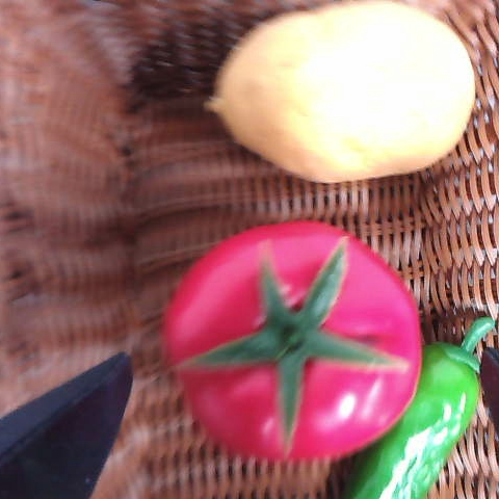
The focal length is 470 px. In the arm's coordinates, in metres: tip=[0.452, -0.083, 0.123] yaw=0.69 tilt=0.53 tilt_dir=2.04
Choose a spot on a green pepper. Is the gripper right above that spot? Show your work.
Green pepper: at (425, 421)
Going straight down, the gripper lands at: (307, 361)
Error right in the image ≈ 0.049 m
Error up in the image ≈ -0.027 m
Image right, in the arm's axes = (cos(yaw), sin(yaw)) = (cos(0.69), sin(0.69)) = (0.771, 0.637)
Image up, in the arm's axes = (-sin(yaw), cos(yaw)) = (-0.637, 0.771)
Move = error right · image right + error up · image up = 0.049 · (0.771, 0.637) + (-0.027) · (-0.637, 0.771) = (0.055, 0.010) m
Goal = tip + move = (0.452, -0.083) + (0.055, 0.010) = (0.507, -0.073) m
Distance to move = √(0.055² + 0.010²) = 0.056 m
Lined up (within 0.02 m)? 0.056 ≥ 0.02, so no
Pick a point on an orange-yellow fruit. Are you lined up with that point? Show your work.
Orange-yellow fruit: at (347, 87)
Going straight down, the gripper lands at: (307, 361)
Error right in the image ≈ 0.014 m
Error up in the image ≈ 0.084 m
Image right, in the arm's axes = (cos(yaw), sin(yaw)) = (cos(0.69), sin(0.69)) = (0.771, 0.637)
Image up, in the arm's axes = (-sin(yaw), cos(yaw)) = (-0.637, 0.771)
Move = error right · image right + error up · image up = 0.014 · (0.771, 0.637) + 0.084 · (-0.637, 0.771) = (-0.043, 0.074) m
Goal = tip + move = (0.452, -0.083) + (-0.043, 0.074) = (0.409, -0.009) m
Distance to move = √((-0.043)² + 0.074²) = 0.086 m
Lined up (within 0.02 m)? 0.086 ≥ 0.02, so no
